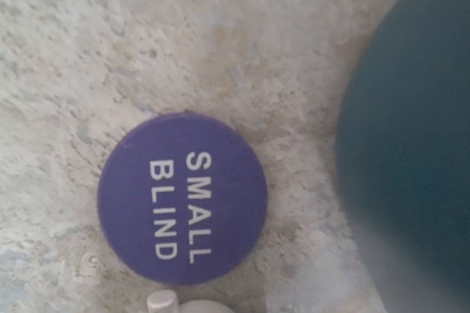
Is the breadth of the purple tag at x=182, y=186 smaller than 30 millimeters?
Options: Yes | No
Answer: No
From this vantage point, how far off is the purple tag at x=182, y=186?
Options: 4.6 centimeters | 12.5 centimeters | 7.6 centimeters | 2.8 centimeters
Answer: 7.6 centimeters
